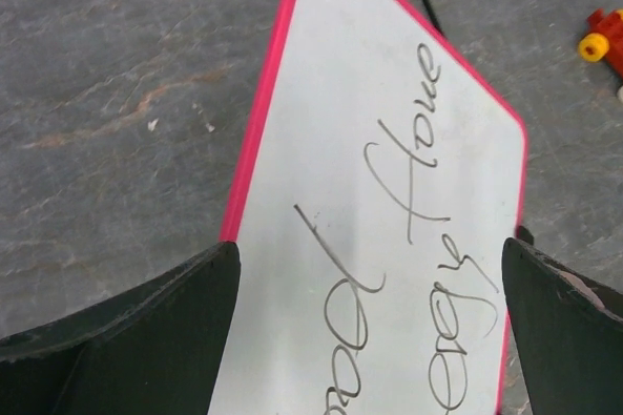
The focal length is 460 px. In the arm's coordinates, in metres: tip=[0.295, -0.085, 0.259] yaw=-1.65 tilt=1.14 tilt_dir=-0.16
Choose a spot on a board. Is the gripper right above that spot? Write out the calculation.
Board: pixel (372, 219)
Where the gripper would land: (342, 272)
Gap right in the picture: about 0.017 m
Gap up in the picture: about 0.030 m
Picture right, in the arm's axes = (cos(yaw), sin(yaw)) = (cos(-1.65), sin(-1.65)) = (-0.079, -0.997)
Picture up, in the arm's axes = (-sin(yaw), cos(yaw)) = (0.997, -0.079)
Move = gap right * picture right + gap up * picture up = 0.017 * (-0.079, -0.997) + 0.030 * (0.997, -0.079) = (0.029, -0.019) m
Target = tip + move = (0.295, -0.085) + (0.029, -0.019) = (0.324, -0.104) m
Distance to move = sqrt(0.029^2 + (-0.019)^2) = 0.035 m
Lined up (within 0.02 m)? 0.035 >= 0.02, so no
